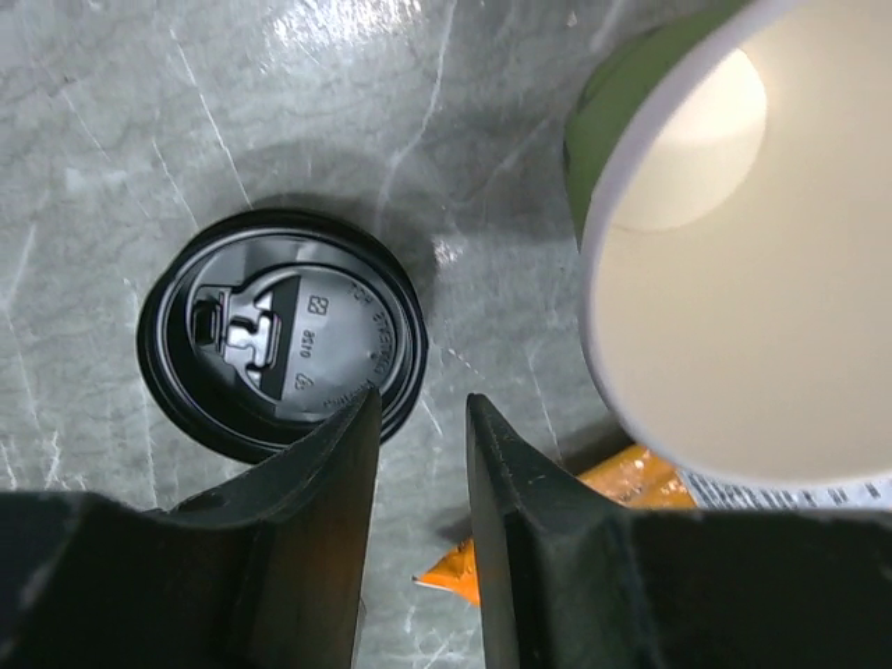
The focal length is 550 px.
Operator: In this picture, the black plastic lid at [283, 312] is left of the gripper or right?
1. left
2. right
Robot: 1
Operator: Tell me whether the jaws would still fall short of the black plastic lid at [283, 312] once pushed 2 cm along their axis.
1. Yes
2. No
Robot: 1
